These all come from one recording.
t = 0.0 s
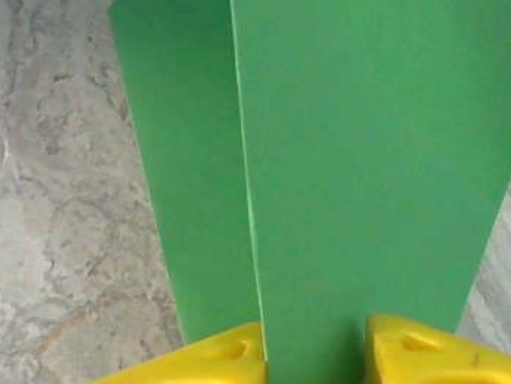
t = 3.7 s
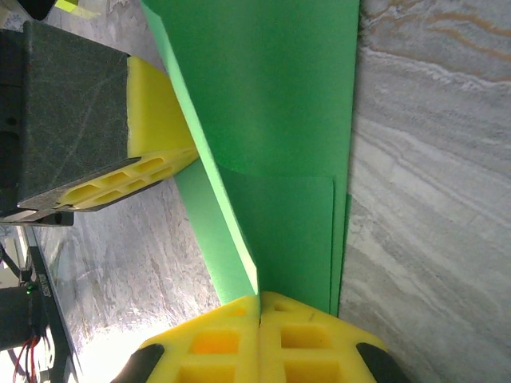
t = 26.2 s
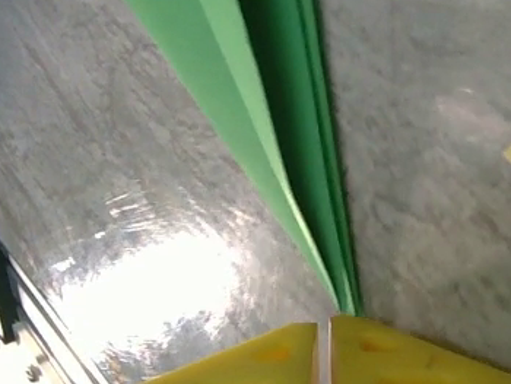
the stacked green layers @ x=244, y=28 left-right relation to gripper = left
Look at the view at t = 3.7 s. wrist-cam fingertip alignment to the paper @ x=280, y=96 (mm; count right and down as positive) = [+6, -58]
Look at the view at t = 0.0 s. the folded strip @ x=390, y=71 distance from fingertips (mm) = 48
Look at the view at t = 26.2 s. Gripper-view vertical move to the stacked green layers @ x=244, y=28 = up
